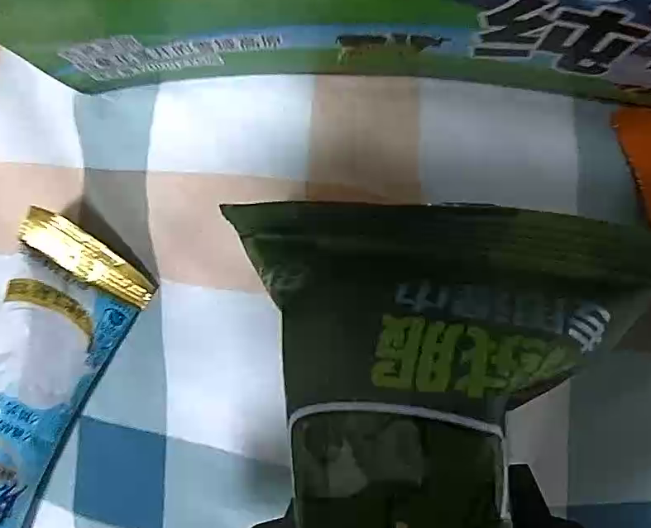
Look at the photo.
Input: Please tell me the depth of the dark green snack bag at (410, 412) as seen from the camera. (Unit: mm) Roughly is fine. Write numbers in words.
Output: seventy-six millimetres
Input: Camera distance of the spot at pixel (623, 241), in mm? Roughly is fine. Write numbers in words.
Output: seventy-five millimetres
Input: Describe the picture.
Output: A dark green packet with upside-down lettering sits at a gripper over a checked cloth, with a blue and white gold-ended package to the left, a green package with a cow picture along the top, and a bit of something orange at the right edge.
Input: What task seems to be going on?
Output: Picking up a packaged item
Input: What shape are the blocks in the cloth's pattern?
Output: They are squares and rectangles.
Input: the depth at the checked cloth at (245, 146), in mm? Roughly is fine. Write numbers in words.
Output: one hundred twenty-two millimetres
